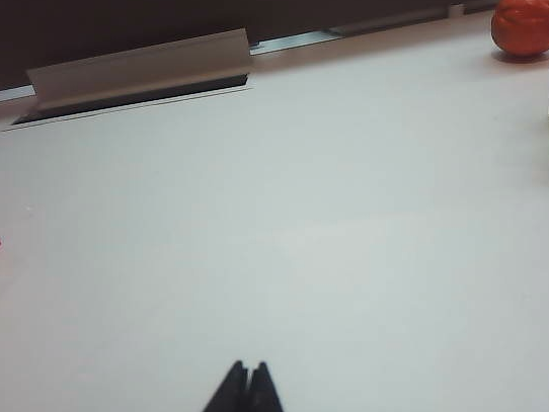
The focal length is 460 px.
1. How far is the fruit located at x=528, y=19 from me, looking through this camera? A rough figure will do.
~475 mm.
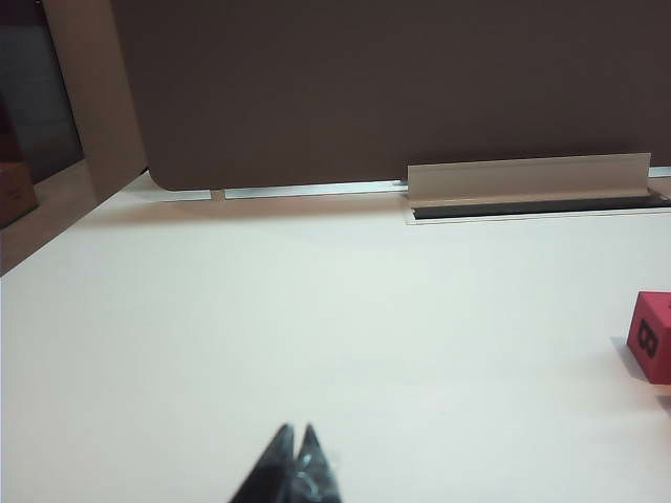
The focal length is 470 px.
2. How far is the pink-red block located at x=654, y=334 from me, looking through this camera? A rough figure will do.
~345 mm.
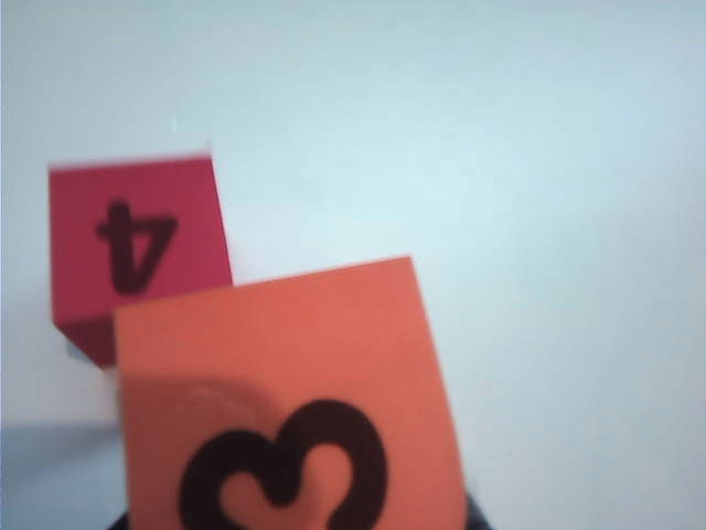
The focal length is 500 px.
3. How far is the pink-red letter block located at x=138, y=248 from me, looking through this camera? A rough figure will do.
~152 mm.
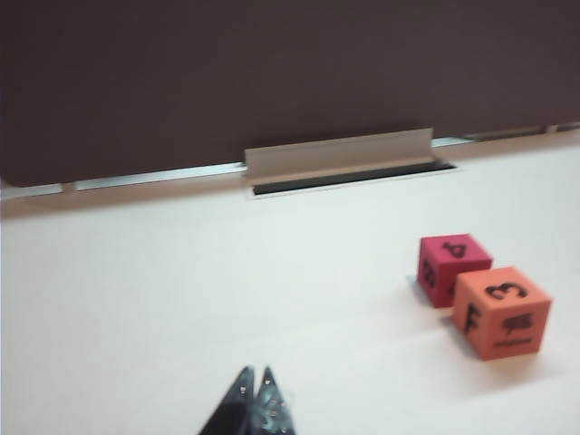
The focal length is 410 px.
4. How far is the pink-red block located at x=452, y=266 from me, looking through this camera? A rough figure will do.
~373 mm.
